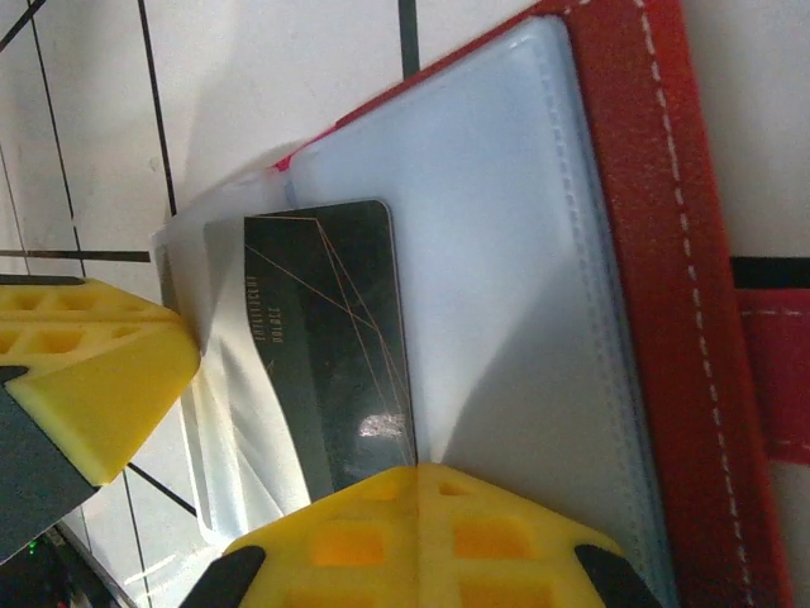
(1) How far to the side of the end effector does the red cover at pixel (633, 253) lie, in centimetres? Answer in a sentence.
Solution: The off-center distance of the red cover from the gripper centerline is 3 cm right.
(2) I'm teleoperating. How do I nudge the gripper in its own frame to get to the dark credit card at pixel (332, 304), in centimetres? Answer in a sentence.
Solution: The arm brings its fingertips to the dark credit card by translating the gripper 2 cm left, 3 cm up and 2 cm forward.
